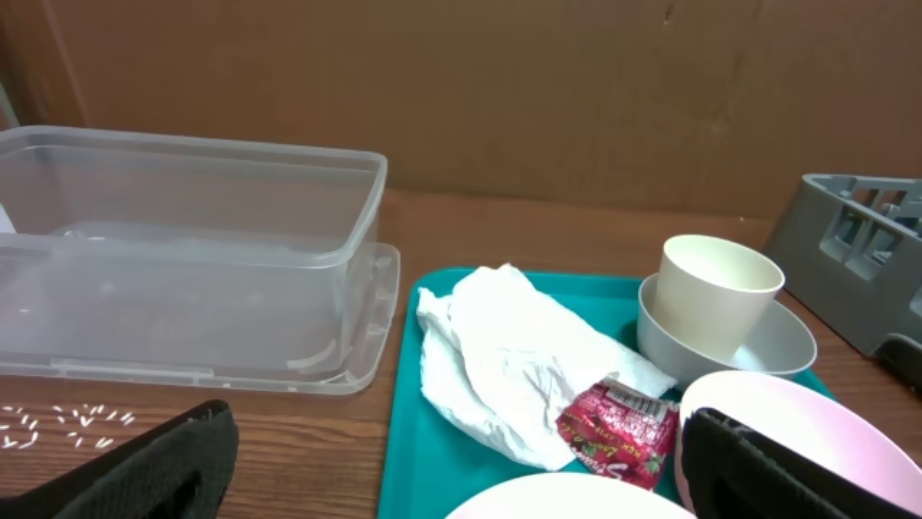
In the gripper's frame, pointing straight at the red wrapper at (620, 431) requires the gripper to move down.
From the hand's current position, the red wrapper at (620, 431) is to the right.
